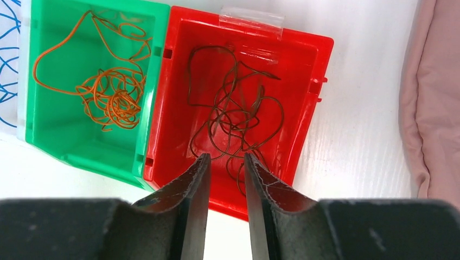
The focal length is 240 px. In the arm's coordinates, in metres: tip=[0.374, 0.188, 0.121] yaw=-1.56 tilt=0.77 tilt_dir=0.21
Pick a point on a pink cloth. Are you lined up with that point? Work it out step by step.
Pink cloth: at (430, 86)
Going straight down, the gripper lands at: (245, 133)
Offset right in the picture ≈ 0.166 m
Offset up in the picture ≈ 0.048 m
Picture right, in the arm's axes = (cos(yaw), sin(yaw)) = (cos(-1.56), sin(-1.56)) = (0.011, -1.000)
Picture up, in the arm's axes = (-sin(yaw), cos(yaw)) = (1.000, 0.011)
Move = offset right × picture right + offset up × picture up = 0.166 × (0.011, -1.000) + 0.048 × (1.000, 0.011) = (0.050, -0.165) m
Goal = tip + move = (0.374, 0.188) + (0.050, -0.165) = (0.424, 0.023) m
Length of the move = √(0.050² + (-0.165)²) = 0.172 m
Lined up (within 0.02 m)? 0.172 ≥ 0.02, so no
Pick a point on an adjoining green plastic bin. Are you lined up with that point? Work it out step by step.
Adjoining green plastic bin: at (106, 153)
Going straight down, the gripper lands at: (245, 133)
Offset right in the picture ≈ -0.158 m
Offset up in the picture ≈ -0.025 m
Picture right, in the arm's axes = (cos(yaw), sin(yaw)) = (cos(-1.56), sin(-1.56)) = (0.011, -1.000)
Picture up, in the arm's axes = (-sin(yaw), cos(yaw)) = (1.000, 0.011)
Move = offset right × picture right + offset up × picture up = -0.158 × (0.011, -1.000) + (-0.025) × (1.000, 0.011) = (-0.027, 0.158) m
Goal = tip + move = (0.374, 0.188) + (-0.027, 0.158) = (0.347, 0.346) m
Length of the move = √((-0.027)² + 0.158²) = 0.160 m
Lined up (within 0.02 m)? 0.160 ≥ 0.02, so no
